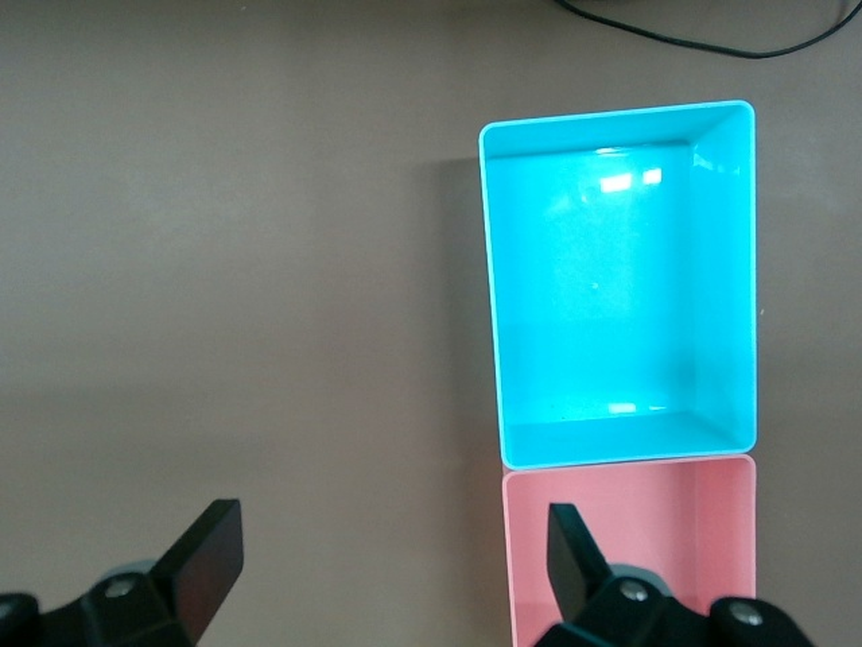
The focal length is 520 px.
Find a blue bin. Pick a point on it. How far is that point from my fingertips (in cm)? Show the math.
Where the fingertips would meet: at (399, 515), depth ≈ 16.4 cm
Blue bin: at (621, 212), depth ≈ 56.3 cm
Ahead = object depth − fingertip depth = 56.3 − 16.4 = 39.9 cm
Right of the fingertips ≈ 21.4 cm
Down from the fingertips ≈ -18.3 cm
Straight-line distance = √(ahead² + right² + down²) = √(39.9² + 21.4² + (-18.3)²) = 48.8 cm
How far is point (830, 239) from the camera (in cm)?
55.9
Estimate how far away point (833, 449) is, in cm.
58.8
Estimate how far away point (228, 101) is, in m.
0.558
